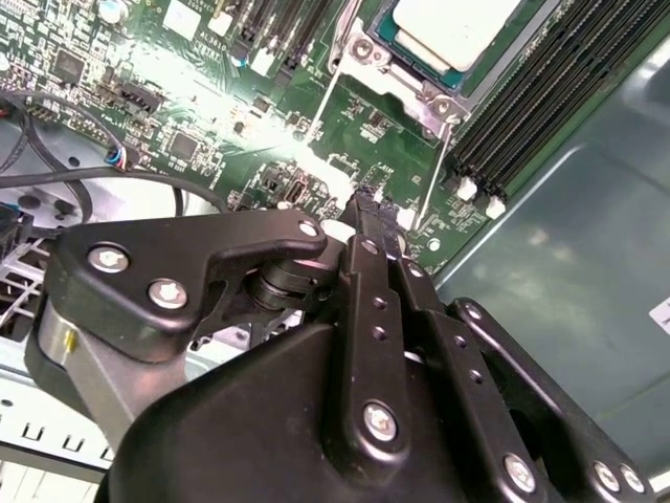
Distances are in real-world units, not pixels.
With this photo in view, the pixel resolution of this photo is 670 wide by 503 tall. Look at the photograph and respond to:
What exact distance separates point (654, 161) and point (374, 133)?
0.119 metres

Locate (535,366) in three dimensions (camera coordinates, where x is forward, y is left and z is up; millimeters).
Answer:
(107, -52, -30)

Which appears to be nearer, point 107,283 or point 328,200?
point 107,283

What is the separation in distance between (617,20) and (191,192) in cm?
21.3

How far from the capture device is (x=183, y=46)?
7.22 inches

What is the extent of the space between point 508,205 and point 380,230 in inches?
4.75

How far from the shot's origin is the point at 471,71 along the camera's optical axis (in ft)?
0.620

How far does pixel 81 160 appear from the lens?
22.4cm

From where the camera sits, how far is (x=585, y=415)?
0.095 meters

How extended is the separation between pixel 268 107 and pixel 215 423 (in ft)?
0.556

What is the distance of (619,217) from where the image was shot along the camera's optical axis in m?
0.169

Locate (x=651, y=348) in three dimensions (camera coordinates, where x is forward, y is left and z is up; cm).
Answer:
(13.7, -10.6, -3.3)

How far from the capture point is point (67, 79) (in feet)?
0.620

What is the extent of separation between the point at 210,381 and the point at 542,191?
0.204m

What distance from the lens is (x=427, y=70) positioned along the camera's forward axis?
0.614 feet

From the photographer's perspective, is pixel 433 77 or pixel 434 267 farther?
pixel 434 267

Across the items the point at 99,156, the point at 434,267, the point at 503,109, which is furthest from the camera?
the point at 434,267

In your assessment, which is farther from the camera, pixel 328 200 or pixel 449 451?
pixel 328 200

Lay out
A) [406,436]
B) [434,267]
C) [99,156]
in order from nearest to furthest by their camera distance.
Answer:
1. [406,436]
2. [99,156]
3. [434,267]

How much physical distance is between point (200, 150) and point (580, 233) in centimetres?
18.4

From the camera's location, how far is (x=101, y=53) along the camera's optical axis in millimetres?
184

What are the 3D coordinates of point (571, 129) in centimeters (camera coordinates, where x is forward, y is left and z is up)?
(20.8, -12.0, 6.1)

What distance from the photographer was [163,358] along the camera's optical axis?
0.071 m
